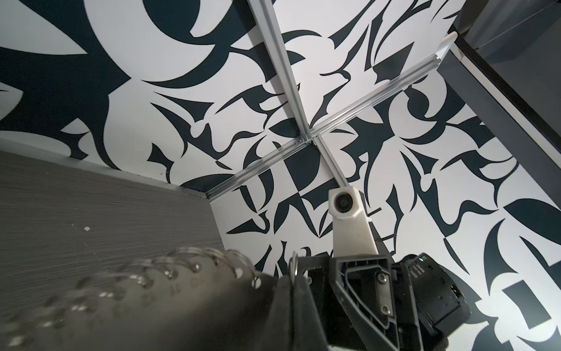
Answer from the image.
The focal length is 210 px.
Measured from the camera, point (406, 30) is 52.5 cm away.
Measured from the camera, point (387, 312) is 15.6 cm away.
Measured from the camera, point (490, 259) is 56.5 cm away.
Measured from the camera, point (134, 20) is 28.2 cm away.
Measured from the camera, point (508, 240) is 56.2 cm away.
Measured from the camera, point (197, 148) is 56.7 cm away.
